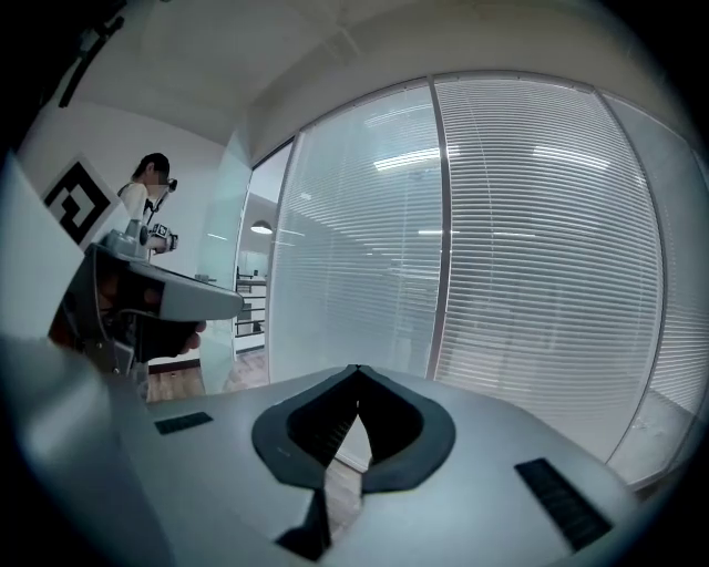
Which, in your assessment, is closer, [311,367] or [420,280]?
[420,280]

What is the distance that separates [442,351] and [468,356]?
93mm

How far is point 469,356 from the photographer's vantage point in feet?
1.623

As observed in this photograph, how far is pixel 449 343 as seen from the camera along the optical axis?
0.536 metres

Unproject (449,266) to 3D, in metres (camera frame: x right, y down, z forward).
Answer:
(0.334, -0.053, 0.550)

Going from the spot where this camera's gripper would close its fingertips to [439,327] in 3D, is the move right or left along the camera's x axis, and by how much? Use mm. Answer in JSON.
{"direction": "right", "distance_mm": 311}

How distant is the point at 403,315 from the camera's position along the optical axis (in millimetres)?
636

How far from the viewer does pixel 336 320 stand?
80.0 cm

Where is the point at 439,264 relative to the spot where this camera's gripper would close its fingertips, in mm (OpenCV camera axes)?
(315, -116, 470)

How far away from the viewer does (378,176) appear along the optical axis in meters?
0.725

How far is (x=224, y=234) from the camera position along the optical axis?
144.1 centimetres

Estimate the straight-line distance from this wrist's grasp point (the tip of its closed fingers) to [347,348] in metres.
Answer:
0.702

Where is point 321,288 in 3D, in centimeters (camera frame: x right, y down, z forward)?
(-17.5, 3.8, 85.8)

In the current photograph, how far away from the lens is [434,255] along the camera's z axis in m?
0.588

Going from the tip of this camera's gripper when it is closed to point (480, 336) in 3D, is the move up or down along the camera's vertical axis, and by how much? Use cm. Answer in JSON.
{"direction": "down", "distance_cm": 13.7}

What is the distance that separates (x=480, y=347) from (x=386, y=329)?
36.1 centimetres

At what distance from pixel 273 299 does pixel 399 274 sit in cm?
87.4

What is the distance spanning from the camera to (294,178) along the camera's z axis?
1.069 m

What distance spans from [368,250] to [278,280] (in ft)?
2.198

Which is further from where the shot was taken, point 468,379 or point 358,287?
point 358,287

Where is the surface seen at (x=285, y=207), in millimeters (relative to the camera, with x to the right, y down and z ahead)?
(-501, -526, 1087)

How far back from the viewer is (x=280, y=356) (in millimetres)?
1017

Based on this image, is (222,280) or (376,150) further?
(222,280)

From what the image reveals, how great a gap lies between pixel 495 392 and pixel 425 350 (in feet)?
1.018

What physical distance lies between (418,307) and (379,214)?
433 mm

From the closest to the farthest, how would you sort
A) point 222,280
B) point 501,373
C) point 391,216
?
point 501,373
point 391,216
point 222,280

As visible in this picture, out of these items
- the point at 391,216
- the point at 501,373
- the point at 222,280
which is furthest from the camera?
the point at 222,280
